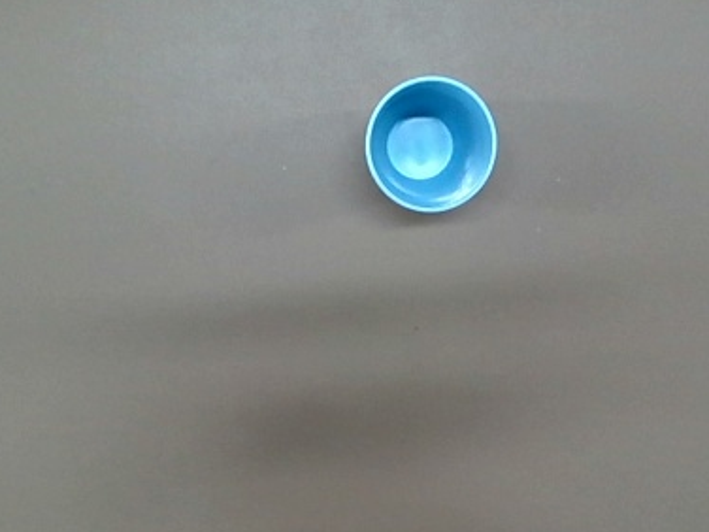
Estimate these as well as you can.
To grasp the blue cup located at [430, 134], the gripper must open about 3 inches.
From the lens, the blue cup located at [430, 134] is about 21 inches away.
